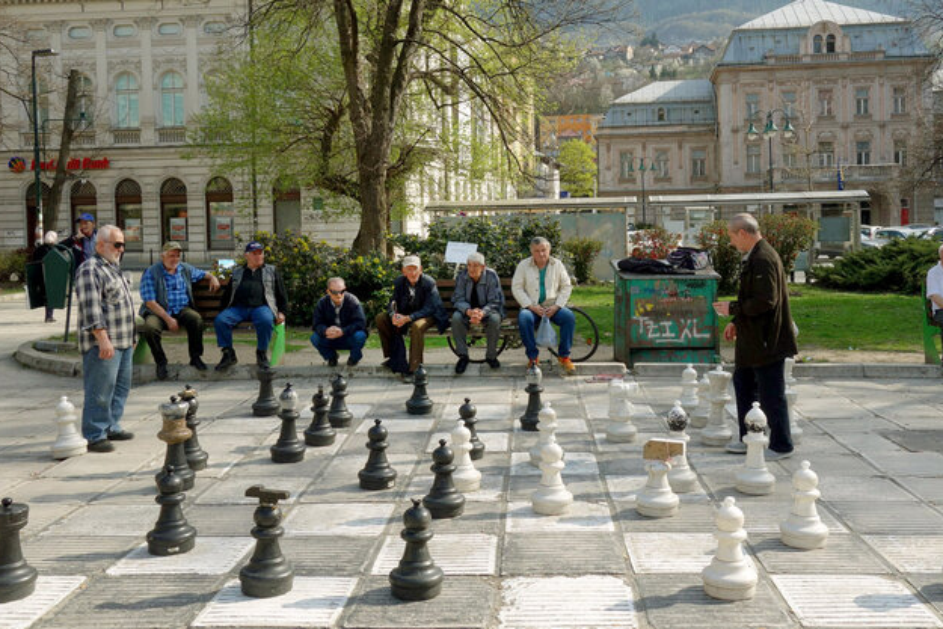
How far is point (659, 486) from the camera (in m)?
5.984
